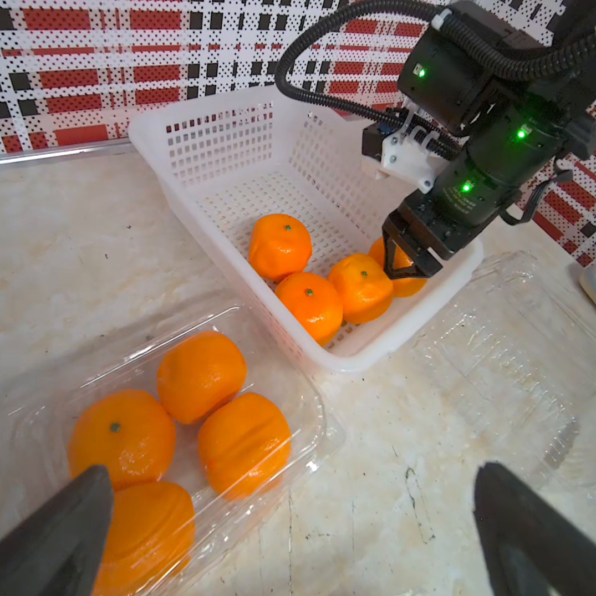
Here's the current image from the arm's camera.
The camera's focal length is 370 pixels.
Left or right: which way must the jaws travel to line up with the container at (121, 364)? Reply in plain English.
Left!
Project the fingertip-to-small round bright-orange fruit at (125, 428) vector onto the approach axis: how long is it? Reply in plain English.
13.0 centimetres ahead.
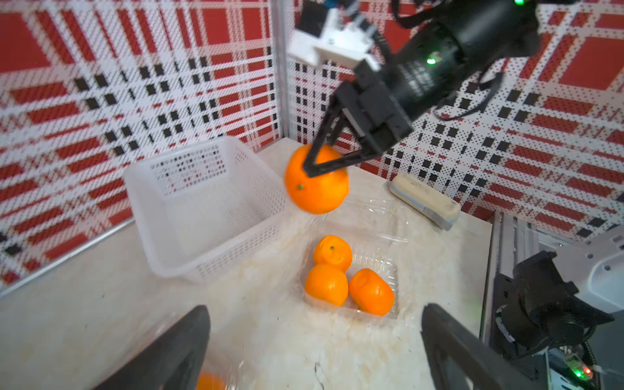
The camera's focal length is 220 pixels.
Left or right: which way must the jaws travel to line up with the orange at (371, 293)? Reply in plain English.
Right!
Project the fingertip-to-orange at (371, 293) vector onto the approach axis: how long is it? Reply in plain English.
17.9 centimetres ahead.
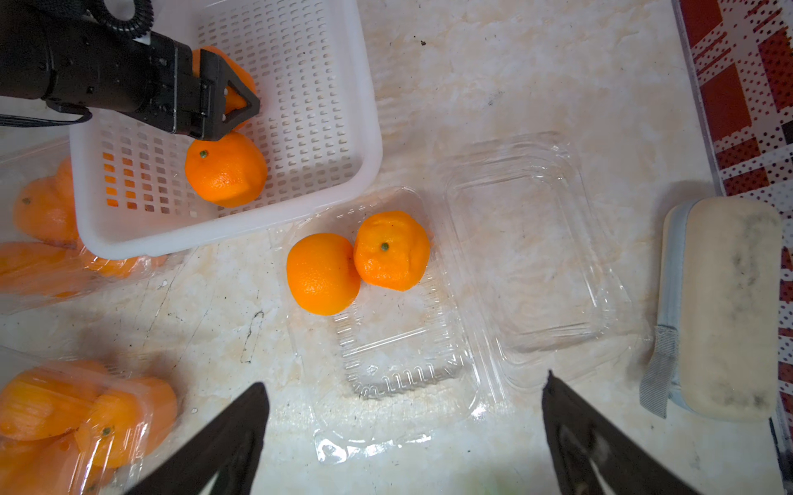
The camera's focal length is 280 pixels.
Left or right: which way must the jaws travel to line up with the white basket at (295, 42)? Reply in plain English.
Left!
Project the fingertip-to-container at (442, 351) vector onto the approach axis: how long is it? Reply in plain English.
15.5 centimetres ahead.
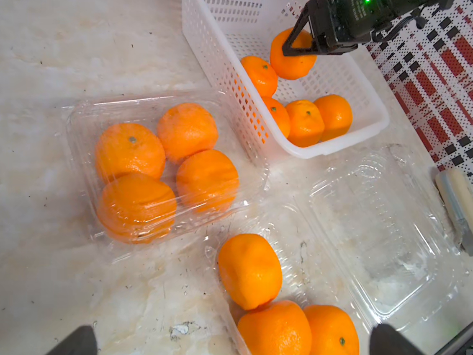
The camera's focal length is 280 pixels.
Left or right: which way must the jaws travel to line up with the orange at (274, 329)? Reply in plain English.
Right!
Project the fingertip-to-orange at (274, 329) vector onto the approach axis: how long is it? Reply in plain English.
11.5 centimetres ahead.
